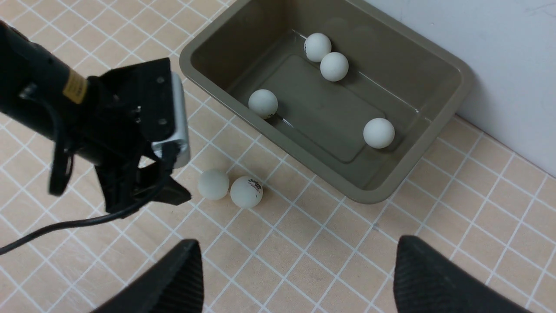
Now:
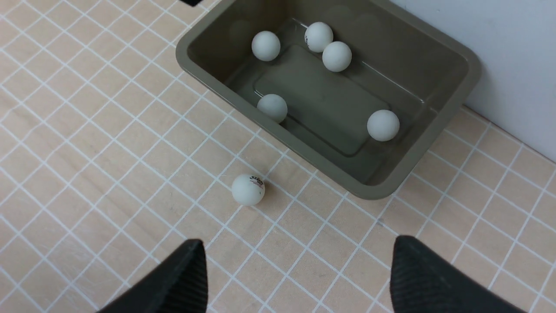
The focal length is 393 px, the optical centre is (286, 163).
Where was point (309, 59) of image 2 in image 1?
[308, 68]
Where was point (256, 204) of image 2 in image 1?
[254, 207]
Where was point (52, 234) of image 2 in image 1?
[54, 236]
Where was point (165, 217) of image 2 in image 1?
[166, 221]
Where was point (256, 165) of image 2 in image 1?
[255, 170]
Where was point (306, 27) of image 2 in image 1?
[305, 38]
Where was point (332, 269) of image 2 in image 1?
[329, 273]
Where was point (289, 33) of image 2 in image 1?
[289, 44]
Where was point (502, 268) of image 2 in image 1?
[494, 273]
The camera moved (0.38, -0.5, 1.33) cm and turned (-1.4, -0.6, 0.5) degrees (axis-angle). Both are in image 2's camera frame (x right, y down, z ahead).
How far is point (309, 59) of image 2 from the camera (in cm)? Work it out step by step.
Same point in image 1: (308, 68)
Lens distortion: small
Corrected for the turn = (308, 68) rotated by (1.4, 0.6, -0.5) degrees = (311, 58)
Disparity in x = 311 - 309 = 2 px, too small to triangulate
Estimated depth ≈ 57.1 cm
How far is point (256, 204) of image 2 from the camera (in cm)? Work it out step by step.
Same point in image 1: (254, 207)
Lens distortion: small
Corrected for the turn = (254, 207) rotated by (1.4, 0.6, -0.5) degrees = (259, 198)
Disparity in y = 198 - 204 = -6 px, too small to triangulate
Estimated depth ≈ 49.1 cm
